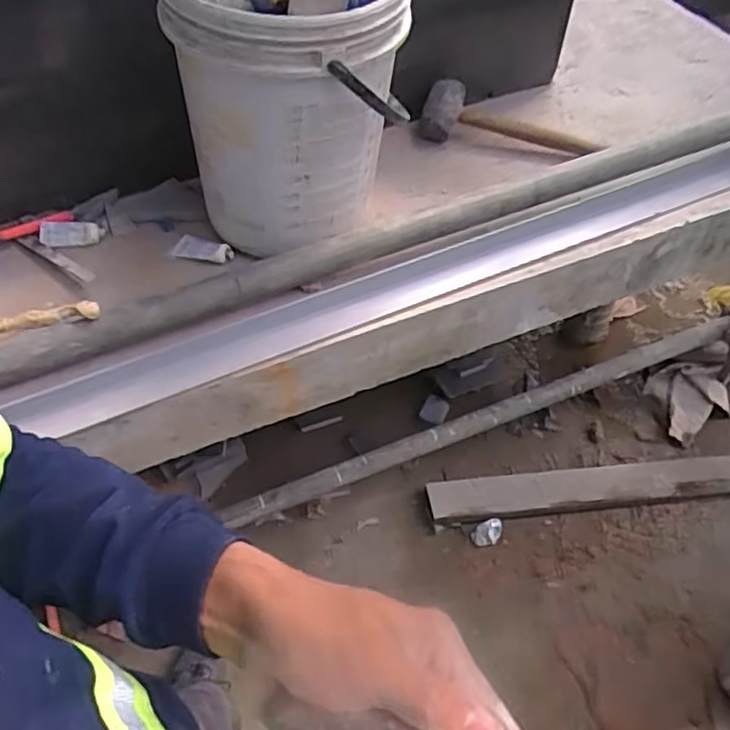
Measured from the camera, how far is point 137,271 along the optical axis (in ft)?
3.193

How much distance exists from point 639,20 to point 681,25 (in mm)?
95

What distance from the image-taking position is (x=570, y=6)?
1279mm

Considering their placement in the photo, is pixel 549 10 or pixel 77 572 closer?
pixel 77 572

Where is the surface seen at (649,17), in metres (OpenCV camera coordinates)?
(0.583, -0.710, 1.386)

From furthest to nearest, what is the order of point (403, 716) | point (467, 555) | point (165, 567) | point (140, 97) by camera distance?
point (467, 555)
point (140, 97)
point (165, 567)
point (403, 716)

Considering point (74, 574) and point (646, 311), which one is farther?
point (646, 311)

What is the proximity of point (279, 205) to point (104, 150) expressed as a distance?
359 mm

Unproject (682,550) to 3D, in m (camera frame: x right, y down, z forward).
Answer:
(0.724, 0.427, 1.483)

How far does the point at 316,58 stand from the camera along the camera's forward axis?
730 mm

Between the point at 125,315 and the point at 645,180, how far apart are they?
2.661 feet

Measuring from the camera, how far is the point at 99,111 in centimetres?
98.9

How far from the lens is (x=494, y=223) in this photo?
98.2 centimetres

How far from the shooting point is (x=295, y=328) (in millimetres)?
893

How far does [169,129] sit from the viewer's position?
101.1cm

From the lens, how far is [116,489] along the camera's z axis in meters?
0.345

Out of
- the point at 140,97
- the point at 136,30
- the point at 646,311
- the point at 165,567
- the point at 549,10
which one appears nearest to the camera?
the point at 165,567

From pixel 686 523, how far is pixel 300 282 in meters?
1.139

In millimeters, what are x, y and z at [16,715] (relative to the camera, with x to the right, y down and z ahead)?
(-129, 129, 227)

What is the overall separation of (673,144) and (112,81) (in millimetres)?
855

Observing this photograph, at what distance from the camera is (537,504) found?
1548 mm

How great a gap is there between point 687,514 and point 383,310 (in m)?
1.043

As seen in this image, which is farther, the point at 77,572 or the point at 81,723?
the point at 77,572
